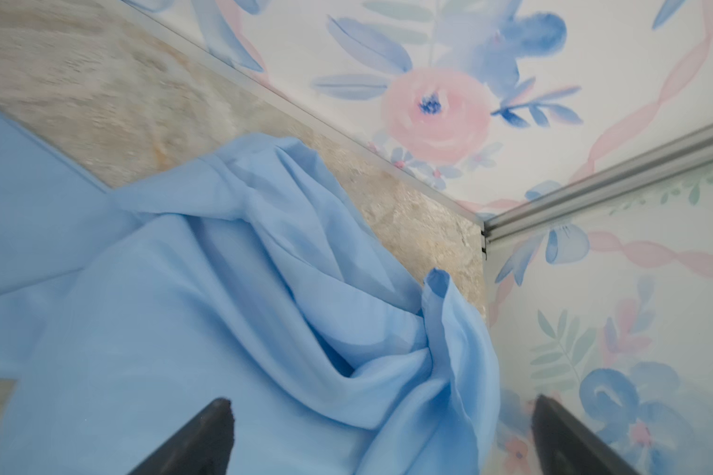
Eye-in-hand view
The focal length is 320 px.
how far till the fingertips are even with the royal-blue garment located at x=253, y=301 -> About 93 mm, forward only.
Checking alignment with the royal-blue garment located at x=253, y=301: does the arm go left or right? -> Left, as far as I can tell.
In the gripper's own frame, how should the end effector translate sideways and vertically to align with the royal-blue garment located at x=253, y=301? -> Move 78 mm to the left and 32 mm down.
